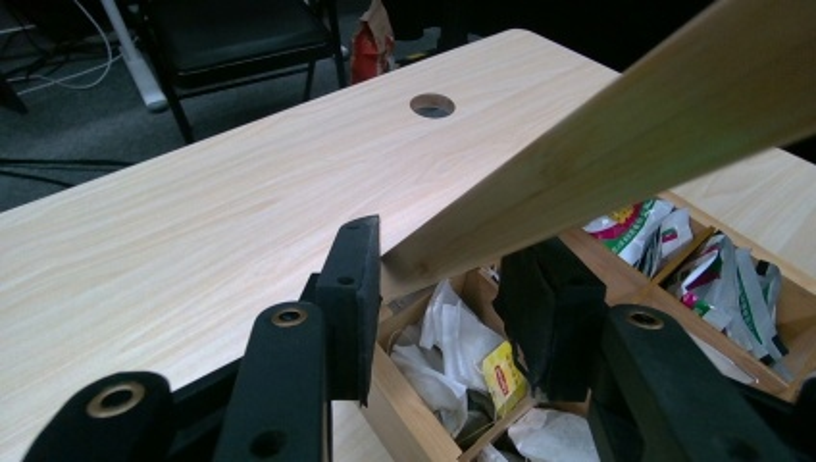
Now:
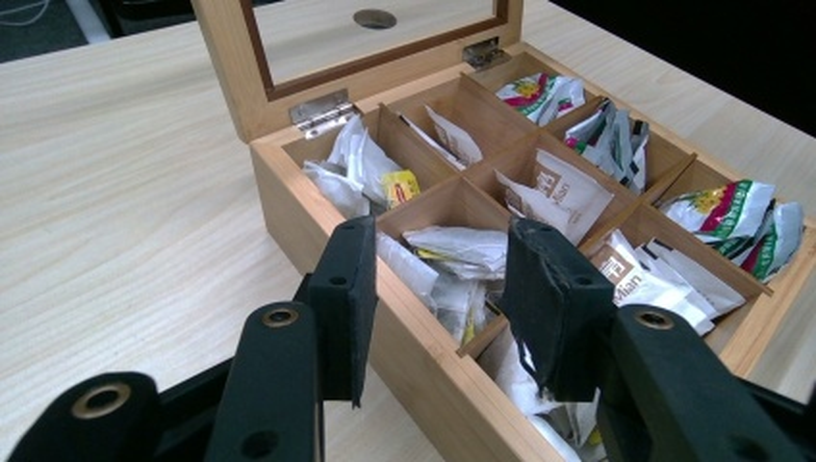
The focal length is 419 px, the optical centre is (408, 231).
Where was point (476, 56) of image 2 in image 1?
hidden
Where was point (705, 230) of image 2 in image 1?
out of view
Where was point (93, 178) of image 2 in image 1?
[163, 322]
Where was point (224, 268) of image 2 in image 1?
hidden
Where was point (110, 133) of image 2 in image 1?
[178, 265]
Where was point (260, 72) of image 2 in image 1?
hidden
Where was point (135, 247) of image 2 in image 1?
hidden
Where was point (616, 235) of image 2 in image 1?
hidden
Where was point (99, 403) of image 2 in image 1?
on the gripper
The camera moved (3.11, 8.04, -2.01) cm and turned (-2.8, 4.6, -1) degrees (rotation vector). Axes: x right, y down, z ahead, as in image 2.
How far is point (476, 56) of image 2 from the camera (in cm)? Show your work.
Match in image 1: hidden, so can't triangulate
Depth ≈ 29.8 cm
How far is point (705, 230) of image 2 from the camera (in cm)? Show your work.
Match in image 1: out of view, so can't triangulate
Depth ≈ 22.7 cm
